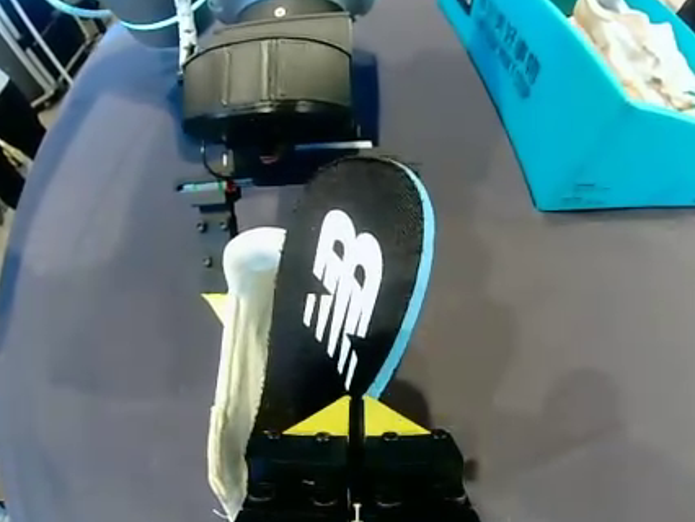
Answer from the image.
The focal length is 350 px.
[request] Give me the range from the camera to the spot at (379, 92).
[reply] 31.4 cm
[request] If you measured straight from the insole @ (345, 287) to the spot at (144, 33) with a ruler, what would you get?
[reply] 29.1 cm
[request] Estimate the camera's range to the insole @ (345, 287).
[reply] 10.5 cm
[request] Tell me which of the spot at (367, 0) and the spot at (475, 159) sits nearer to the lens.
[reply] the spot at (367, 0)
